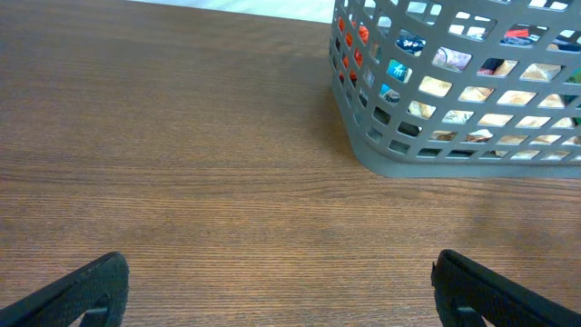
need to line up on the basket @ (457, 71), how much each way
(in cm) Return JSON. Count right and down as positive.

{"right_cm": 11.3, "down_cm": -4.1}

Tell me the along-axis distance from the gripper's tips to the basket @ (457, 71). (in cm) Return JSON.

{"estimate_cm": 13.6}

